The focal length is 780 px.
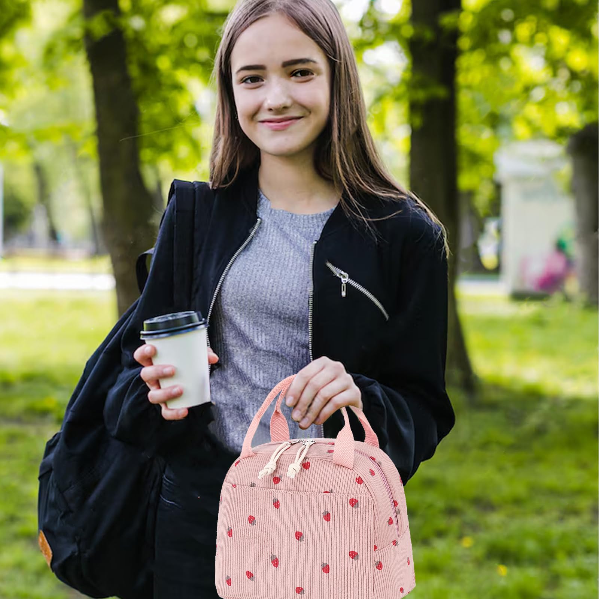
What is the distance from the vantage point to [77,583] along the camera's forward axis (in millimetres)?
1913

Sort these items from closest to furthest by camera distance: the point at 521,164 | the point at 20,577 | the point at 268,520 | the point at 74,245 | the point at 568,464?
the point at 268,520 → the point at 20,577 → the point at 568,464 → the point at 521,164 → the point at 74,245

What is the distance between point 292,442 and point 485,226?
501 centimetres

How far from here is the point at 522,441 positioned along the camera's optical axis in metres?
6.61

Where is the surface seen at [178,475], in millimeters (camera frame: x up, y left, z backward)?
(-410, 283, -1817)

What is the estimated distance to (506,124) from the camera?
11164 mm

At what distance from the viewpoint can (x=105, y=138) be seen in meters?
4.72

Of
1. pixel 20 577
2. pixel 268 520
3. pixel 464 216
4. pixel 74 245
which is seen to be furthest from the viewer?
pixel 74 245

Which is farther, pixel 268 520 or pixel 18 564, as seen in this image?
pixel 18 564

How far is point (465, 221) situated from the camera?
10.3 m

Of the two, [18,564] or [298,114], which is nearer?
[298,114]

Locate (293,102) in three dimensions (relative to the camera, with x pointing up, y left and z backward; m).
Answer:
(0.44, 0.01, -1.74)

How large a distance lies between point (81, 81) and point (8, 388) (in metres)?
4.62

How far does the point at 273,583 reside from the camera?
1468mm

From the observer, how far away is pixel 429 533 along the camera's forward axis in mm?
4773

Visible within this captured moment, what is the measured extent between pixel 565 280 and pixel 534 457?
43.5 ft

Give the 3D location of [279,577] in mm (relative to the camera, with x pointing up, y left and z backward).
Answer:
(-522, 38, -1463)

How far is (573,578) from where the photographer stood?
13.8 feet

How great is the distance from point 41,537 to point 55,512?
3.8 inches

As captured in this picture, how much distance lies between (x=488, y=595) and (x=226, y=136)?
305cm

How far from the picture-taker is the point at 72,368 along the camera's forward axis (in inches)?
387

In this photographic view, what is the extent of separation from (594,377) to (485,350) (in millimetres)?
2470

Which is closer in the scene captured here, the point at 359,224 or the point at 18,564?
the point at 359,224
